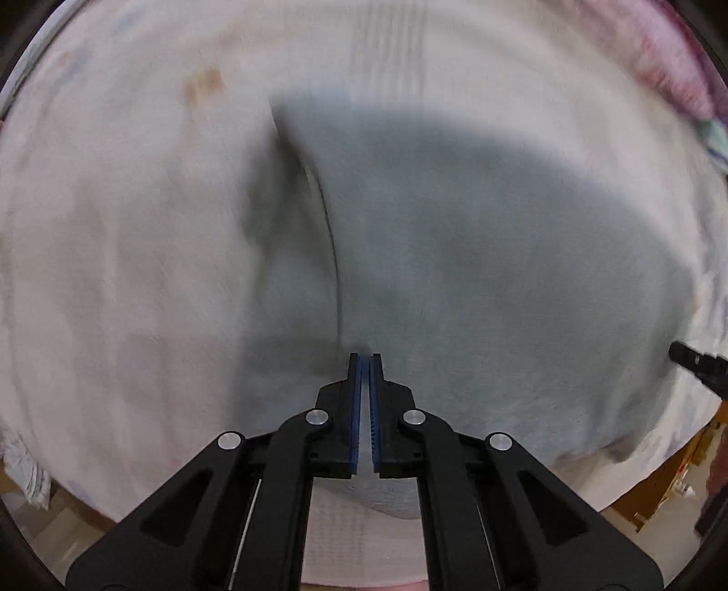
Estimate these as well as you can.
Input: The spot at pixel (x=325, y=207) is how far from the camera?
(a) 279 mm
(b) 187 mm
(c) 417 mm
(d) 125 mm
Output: d
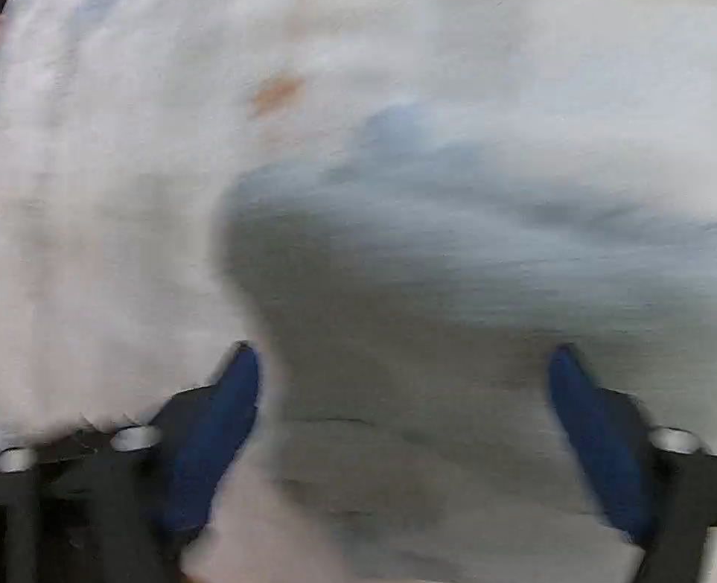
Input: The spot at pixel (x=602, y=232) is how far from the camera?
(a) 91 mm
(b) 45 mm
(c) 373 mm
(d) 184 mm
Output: d
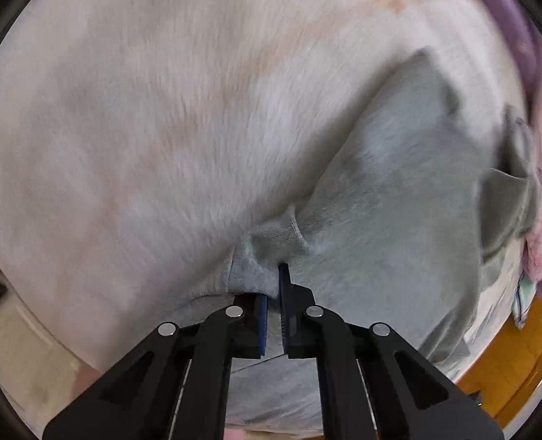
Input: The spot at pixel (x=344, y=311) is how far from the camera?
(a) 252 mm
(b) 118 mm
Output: b
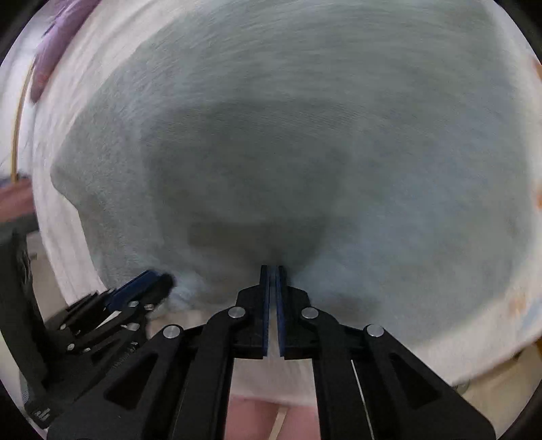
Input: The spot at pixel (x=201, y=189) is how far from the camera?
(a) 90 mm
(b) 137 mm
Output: b
